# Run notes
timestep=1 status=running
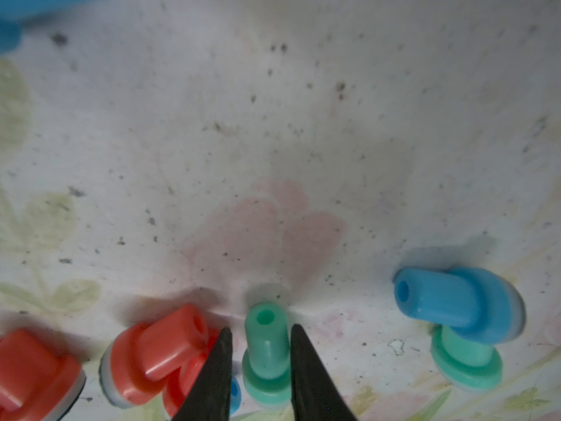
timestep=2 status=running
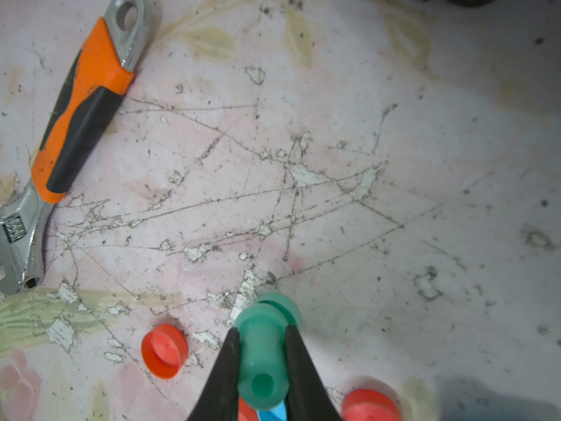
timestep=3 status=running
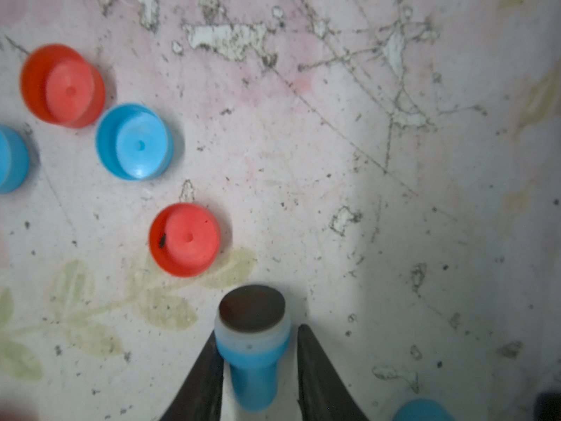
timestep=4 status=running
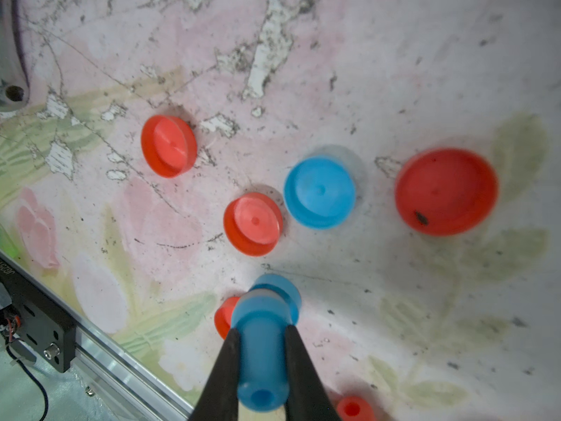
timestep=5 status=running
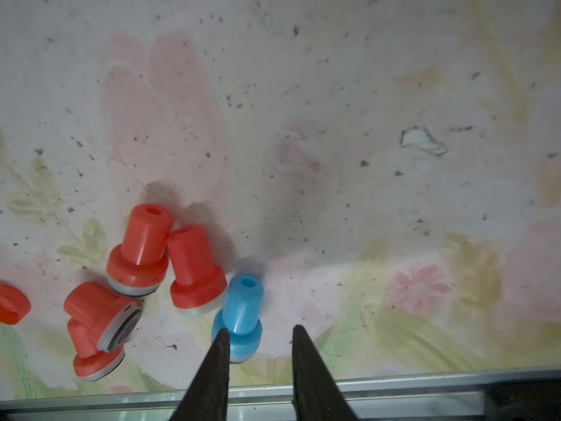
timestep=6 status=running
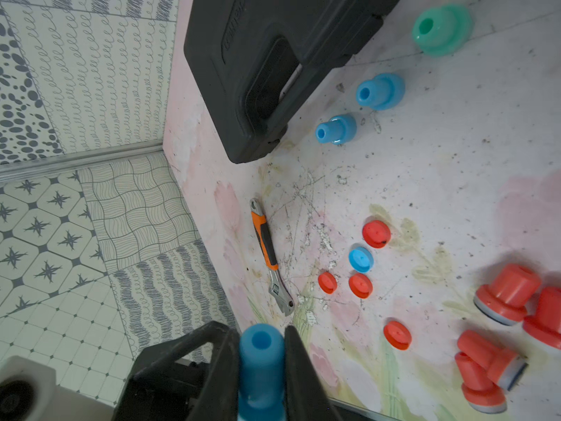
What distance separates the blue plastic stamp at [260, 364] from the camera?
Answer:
7.6 centimetres
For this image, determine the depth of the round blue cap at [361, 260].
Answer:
27.9 centimetres
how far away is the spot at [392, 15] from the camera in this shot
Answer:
19.1 centimetres
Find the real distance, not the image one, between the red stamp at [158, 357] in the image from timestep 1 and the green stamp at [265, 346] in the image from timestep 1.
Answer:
3.9 centimetres
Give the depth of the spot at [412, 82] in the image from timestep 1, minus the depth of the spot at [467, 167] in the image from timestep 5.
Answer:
-3.2 centimetres
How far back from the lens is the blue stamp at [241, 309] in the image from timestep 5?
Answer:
11.0 centimetres
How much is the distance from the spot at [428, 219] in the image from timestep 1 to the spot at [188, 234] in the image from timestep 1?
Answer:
8.9 centimetres
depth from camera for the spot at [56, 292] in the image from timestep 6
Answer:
51.8 centimetres
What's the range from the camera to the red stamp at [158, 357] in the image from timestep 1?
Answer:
8.3 centimetres
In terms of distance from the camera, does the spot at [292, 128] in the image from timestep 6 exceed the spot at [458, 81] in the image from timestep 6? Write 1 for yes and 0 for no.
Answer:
1
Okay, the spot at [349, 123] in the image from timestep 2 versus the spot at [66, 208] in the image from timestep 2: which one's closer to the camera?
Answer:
the spot at [349, 123] in the image from timestep 2
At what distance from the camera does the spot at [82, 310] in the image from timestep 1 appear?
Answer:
9.0 centimetres
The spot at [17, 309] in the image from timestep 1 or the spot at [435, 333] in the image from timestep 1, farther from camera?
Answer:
the spot at [435, 333] in the image from timestep 1
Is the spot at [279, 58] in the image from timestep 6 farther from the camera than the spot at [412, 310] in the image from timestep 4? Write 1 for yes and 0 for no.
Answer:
1
